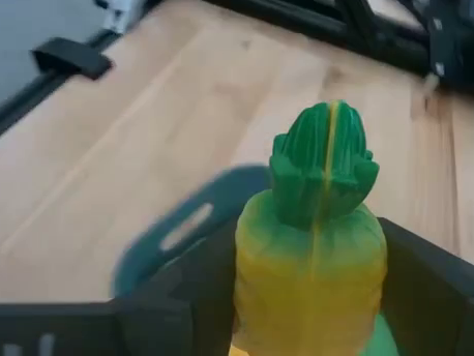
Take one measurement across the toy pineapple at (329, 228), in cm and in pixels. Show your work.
True span ≈ 3.6 cm
Opposite edges: (237, 228), (381, 228)
Apparent span = 381 − 237 = 144 px
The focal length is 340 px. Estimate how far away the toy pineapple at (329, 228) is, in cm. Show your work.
Distance = focal length × true span / apparent span = 340 × 3.6 / 144 = 8.5 cm
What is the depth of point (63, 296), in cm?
17.8
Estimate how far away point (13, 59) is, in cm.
28.1
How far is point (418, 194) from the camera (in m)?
0.273
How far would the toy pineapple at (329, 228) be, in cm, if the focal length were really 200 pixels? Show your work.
Distance = focal length × true span / apparent span = 200 × 3.6 / 144 = 5.0 cm
